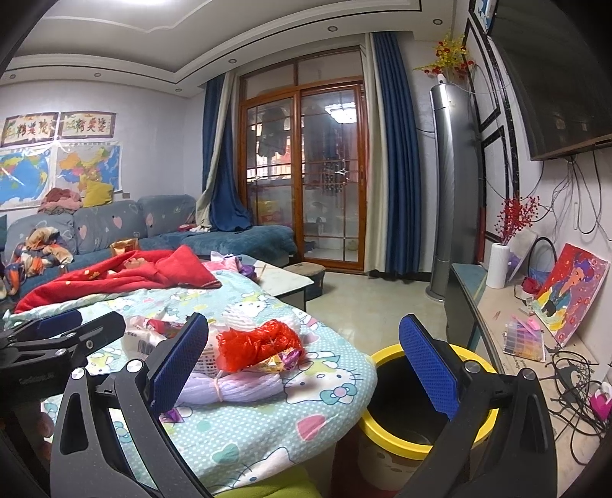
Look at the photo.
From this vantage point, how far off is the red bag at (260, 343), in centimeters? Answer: It's about 27.9 centimeters away.
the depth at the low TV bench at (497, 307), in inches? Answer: The low TV bench at (497, 307) sits about 24.7 inches away.
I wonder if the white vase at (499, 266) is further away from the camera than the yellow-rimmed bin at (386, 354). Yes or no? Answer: Yes.
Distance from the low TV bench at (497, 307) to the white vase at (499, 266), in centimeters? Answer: The distance is about 24.0 centimeters.
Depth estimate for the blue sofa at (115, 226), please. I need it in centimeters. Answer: Its depth is about 197.0 centimeters.
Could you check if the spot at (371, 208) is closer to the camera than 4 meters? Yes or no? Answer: Yes.
